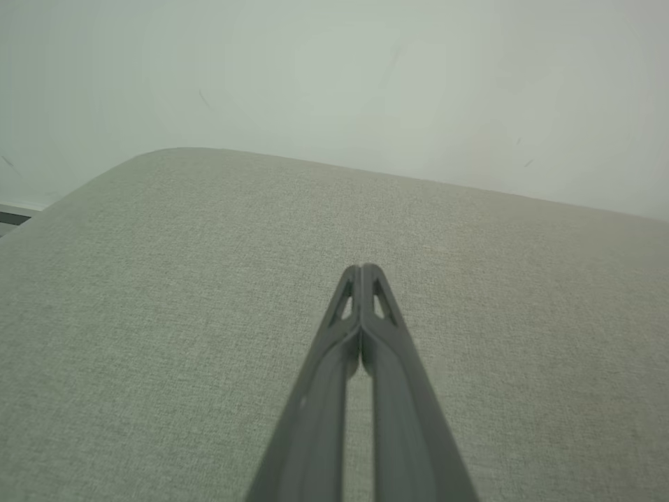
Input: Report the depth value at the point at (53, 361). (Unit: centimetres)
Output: 20.4 cm.
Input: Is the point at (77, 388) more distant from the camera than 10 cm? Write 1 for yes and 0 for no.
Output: 1
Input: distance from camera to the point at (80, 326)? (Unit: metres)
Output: 0.226 m.
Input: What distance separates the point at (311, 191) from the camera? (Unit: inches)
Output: 15.7 in.
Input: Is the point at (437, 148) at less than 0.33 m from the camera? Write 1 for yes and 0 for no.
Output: 0
